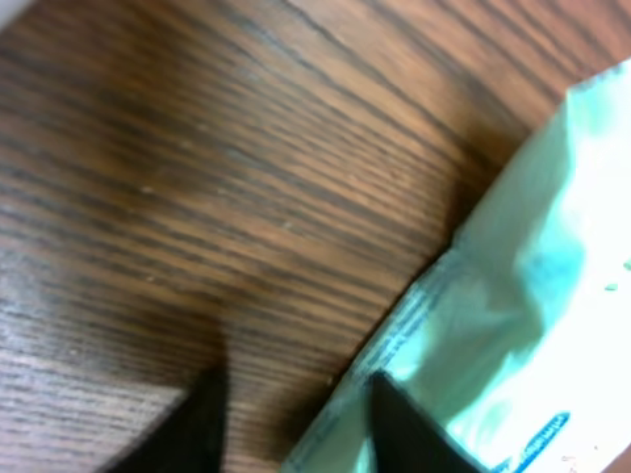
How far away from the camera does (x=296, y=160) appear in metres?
0.08

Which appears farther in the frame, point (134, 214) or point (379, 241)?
point (379, 241)

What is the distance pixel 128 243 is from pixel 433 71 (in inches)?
2.70

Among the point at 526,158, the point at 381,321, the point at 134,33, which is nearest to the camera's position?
the point at 134,33

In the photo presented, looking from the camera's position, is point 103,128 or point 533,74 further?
point 533,74

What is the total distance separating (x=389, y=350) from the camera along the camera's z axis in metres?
0.10

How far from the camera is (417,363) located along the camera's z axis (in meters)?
0.10

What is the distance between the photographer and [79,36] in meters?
0.06

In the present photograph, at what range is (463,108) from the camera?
9.2cm

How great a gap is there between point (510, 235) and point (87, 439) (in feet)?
0.33

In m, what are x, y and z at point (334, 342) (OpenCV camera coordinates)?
(0.005, 0.026, 0.105)

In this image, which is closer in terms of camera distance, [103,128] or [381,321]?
[103,128]

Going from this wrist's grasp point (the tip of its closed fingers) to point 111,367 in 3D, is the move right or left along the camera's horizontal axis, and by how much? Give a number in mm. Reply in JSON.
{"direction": "left", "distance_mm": 39}

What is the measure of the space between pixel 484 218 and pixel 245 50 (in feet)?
0.20

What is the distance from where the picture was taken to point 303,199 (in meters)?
0.09

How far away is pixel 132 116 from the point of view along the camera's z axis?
7.1 centimetres

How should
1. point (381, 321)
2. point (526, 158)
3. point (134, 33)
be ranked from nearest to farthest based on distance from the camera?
1. point (134, 33)
2. point (526, 158)
3. point (381, 321)

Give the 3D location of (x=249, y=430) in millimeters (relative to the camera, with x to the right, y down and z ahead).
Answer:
(-17, 49, 108)

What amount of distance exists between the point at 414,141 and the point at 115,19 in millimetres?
60

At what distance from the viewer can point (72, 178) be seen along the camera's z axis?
0.236 feet

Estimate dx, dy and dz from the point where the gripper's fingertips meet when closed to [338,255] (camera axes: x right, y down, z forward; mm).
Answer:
(9, -30, 1)

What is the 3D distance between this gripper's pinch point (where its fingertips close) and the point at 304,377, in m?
0.01

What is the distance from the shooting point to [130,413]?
94 mm

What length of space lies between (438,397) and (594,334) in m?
0.03

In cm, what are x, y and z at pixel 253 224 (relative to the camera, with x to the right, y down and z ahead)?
(-1.3, -0.3, 8.6)

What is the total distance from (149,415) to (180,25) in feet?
0.27
